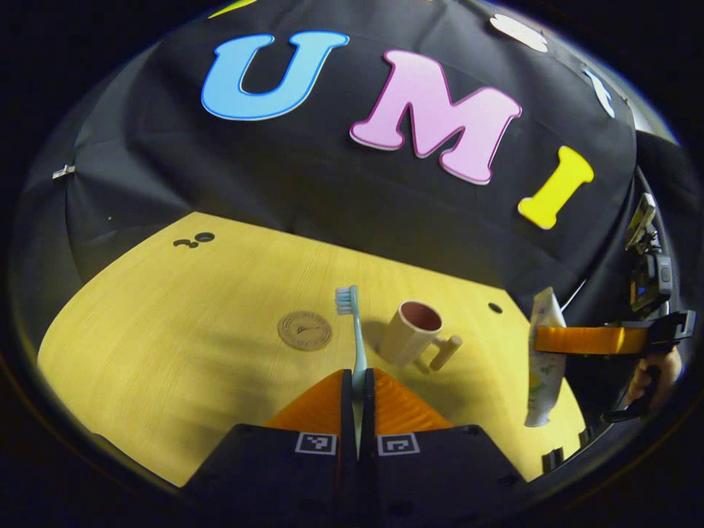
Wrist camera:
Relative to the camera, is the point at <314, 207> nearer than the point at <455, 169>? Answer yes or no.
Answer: No
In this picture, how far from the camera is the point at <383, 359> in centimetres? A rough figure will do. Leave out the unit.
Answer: 36
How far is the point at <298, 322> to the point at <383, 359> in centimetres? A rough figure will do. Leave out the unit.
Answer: 16
